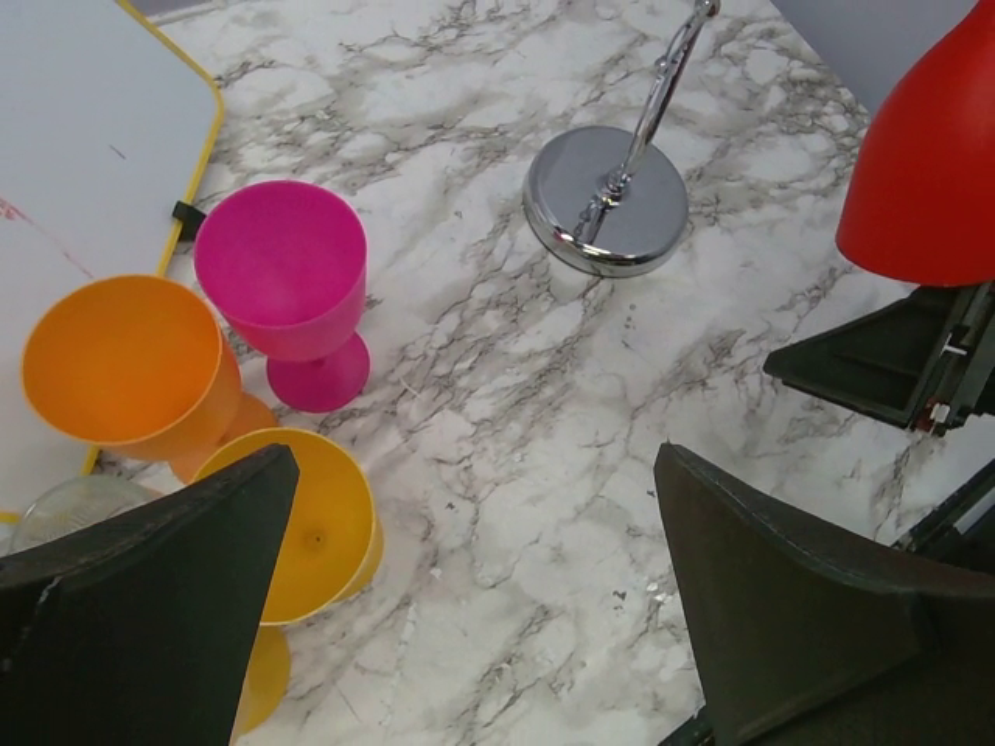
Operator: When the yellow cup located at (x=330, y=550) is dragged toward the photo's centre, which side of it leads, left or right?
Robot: right
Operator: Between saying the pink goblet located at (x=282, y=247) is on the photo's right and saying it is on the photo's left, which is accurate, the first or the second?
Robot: the second
